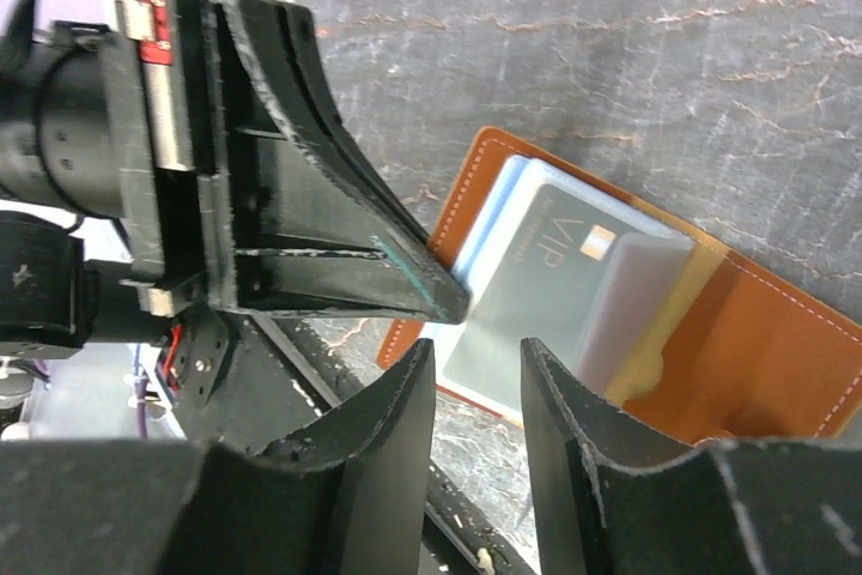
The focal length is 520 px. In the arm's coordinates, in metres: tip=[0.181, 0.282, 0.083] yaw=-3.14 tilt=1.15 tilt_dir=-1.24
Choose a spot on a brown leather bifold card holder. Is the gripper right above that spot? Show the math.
Brown leather bifold card holder: pixel (751, 364)
Where the gripper would land: (589, 354)
Error right in the image: about 0.060 m
Error up in the image: about -0.005 m
Image right, in the arm's axes = (cos(yaw), sin(yaw)) = (cos(-3.14), sin(-3.14)) = (-1.000, -0.002)
Image up, in the arm's axes = (-sin(yaw), cos(yaw)) = (0.002, -1.000)
Move = error right * image right + error up * image up = 0.060 * (-1.000, -0.002) + (-0.005) * (0.002, -1.000) = (-0.060, 0.005) m
Goal = tip + move = (0.181, 0.282) + (-0.060, 0.005) = (0.121, 0.287) m
Distance to move = sqrt((-0.060)^2 + 0.005^2) = 0.060 m
Lined up (within 0.02 m)? 0.060 >= 0.02, so no
